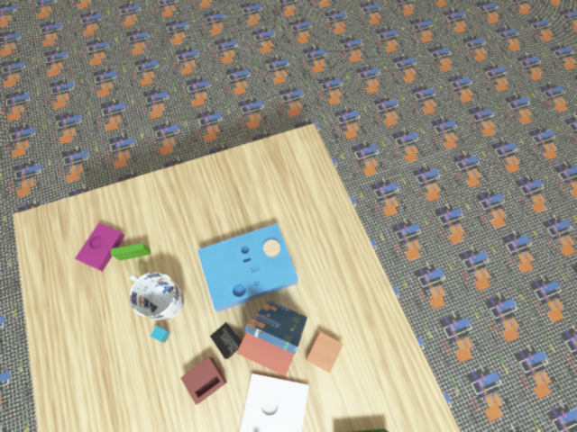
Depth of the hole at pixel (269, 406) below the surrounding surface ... 13 mm
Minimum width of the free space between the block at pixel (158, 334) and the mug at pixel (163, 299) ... 12 mm
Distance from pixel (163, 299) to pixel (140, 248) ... 129 mm
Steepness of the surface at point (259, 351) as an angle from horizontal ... 0 deg
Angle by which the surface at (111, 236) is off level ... 1 deg
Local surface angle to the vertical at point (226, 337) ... 50 deg
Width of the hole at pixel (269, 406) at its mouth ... 37 mm
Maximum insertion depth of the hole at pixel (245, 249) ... 20 mm
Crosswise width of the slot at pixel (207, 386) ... 14 mm
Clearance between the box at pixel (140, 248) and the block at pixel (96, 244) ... 15 mm
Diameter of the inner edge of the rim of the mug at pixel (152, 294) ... 88 mm
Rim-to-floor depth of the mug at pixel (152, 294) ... 104 mm
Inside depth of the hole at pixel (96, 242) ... 8 mm
